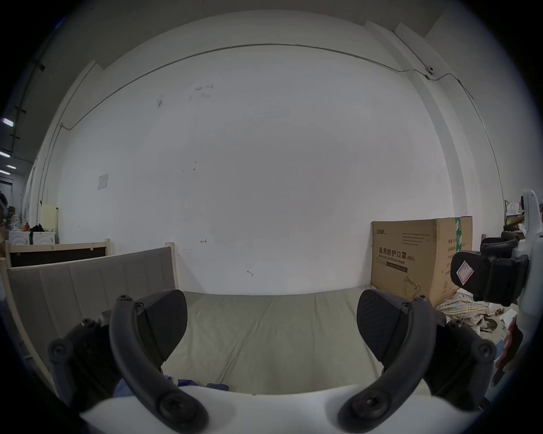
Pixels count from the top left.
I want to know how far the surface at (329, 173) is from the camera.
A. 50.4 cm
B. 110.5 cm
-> B.
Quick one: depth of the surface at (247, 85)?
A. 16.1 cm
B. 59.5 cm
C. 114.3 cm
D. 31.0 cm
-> C.
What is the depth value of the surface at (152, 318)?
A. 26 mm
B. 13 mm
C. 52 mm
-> C.
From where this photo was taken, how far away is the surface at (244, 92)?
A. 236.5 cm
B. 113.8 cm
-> B.
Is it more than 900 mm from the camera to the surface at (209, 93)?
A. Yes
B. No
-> A.
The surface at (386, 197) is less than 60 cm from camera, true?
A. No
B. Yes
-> A.
